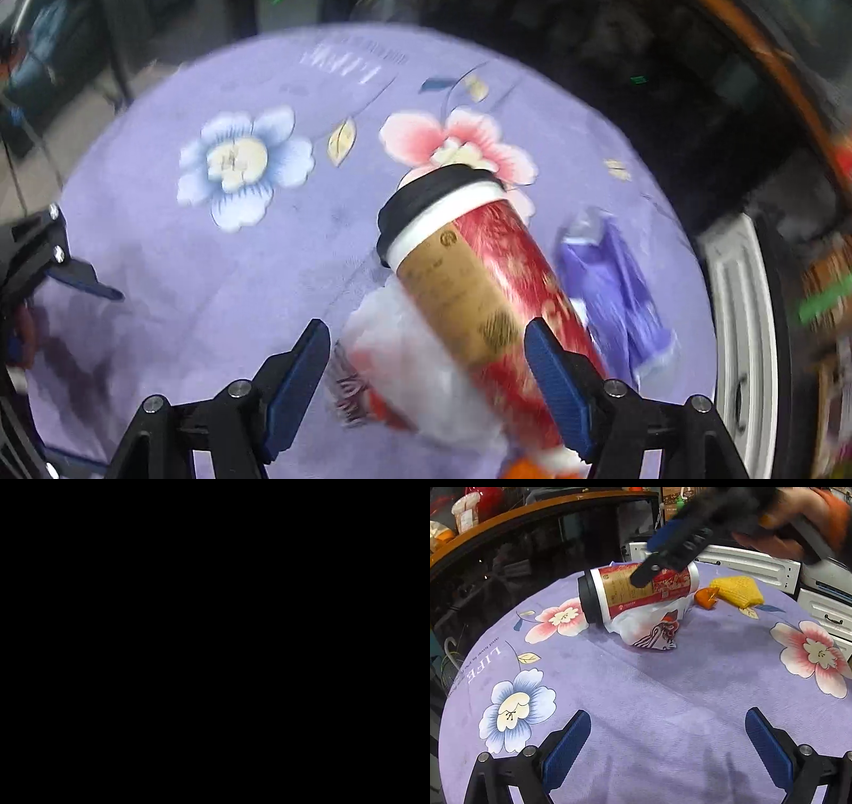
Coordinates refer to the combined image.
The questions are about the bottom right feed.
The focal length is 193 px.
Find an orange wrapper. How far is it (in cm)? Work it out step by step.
Position in the image: (707, 596)
Edges: (694, 595), (717, 599)
Size in pixels = sqrt((717 - 694)**2 + (599 - 595)**2) = 23 px
Real size ~ 3.8 cm
Distance from the camera = focal length * real size / size in pixels = 193 * 3.8 / 23 = 31.9 cm
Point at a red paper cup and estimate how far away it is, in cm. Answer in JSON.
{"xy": [629, 592], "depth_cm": 24.7}
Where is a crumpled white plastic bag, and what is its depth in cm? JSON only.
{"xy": [648, 627], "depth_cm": 24.1}
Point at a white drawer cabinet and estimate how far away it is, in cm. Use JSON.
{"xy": [831, 614], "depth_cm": 63.3}
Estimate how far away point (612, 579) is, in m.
0.234
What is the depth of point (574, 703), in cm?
19.4
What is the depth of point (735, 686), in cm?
20.1
